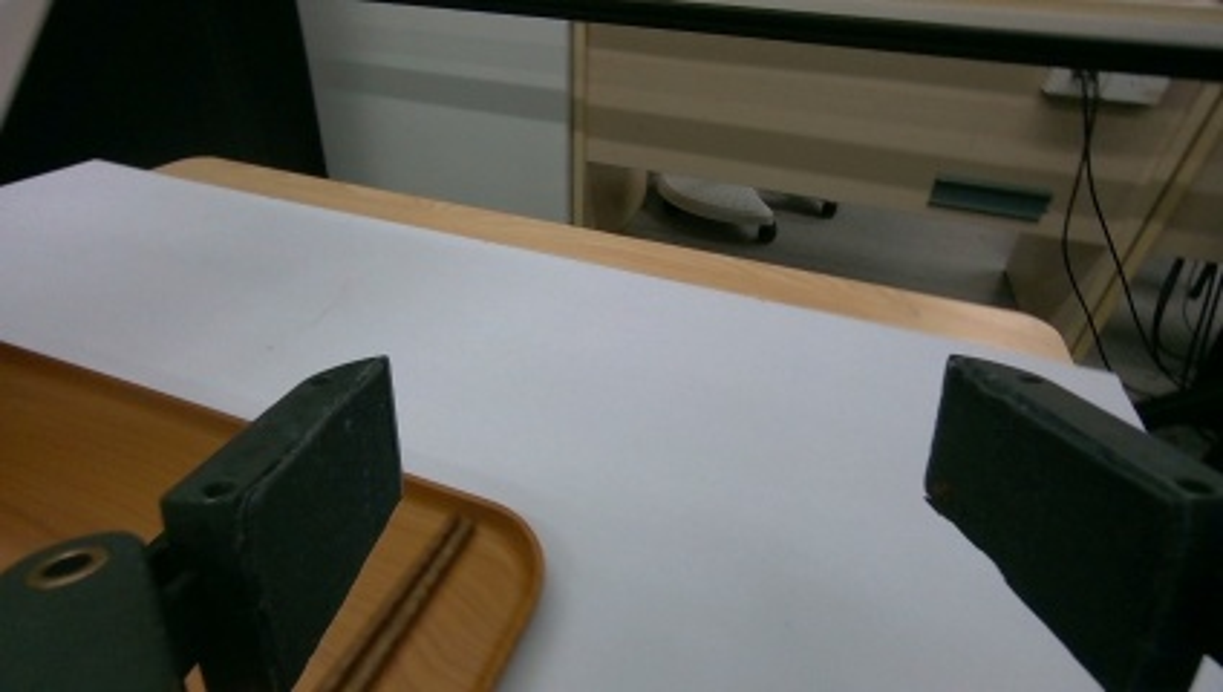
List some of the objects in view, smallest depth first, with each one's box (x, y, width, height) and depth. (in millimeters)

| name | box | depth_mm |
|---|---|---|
| brown wooden tray | [0, 343, 542, 349] | 266 |
| white power outlet | [1041, 69, 130, 38] | 1038 |
| black cable | [1079, 72, 104, 317] | 1047 |
| wooden cabinet | [574, 26, 643, 317] | 1256 |
| office chair | [655, 173, 181, 72] | 1881 |

